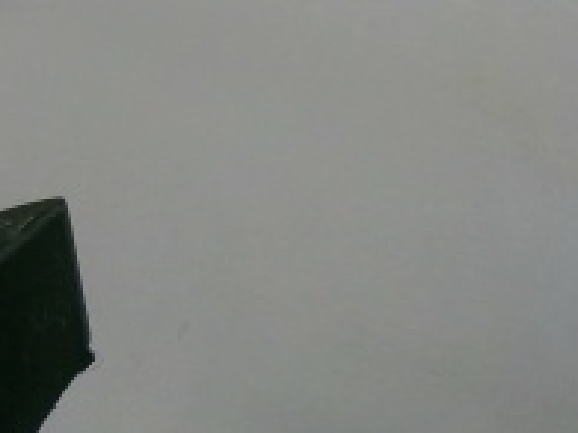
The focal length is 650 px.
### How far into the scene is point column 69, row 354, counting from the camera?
The camera sees point column 69, row 354 at a depth of 0.088 metres.

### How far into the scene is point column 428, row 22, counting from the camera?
The camera sees point column 428, row 22 at a depth of 0.350 metres.

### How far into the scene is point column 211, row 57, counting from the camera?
The camera sees point column 211, row 57 at a depth of 0.341 metres.

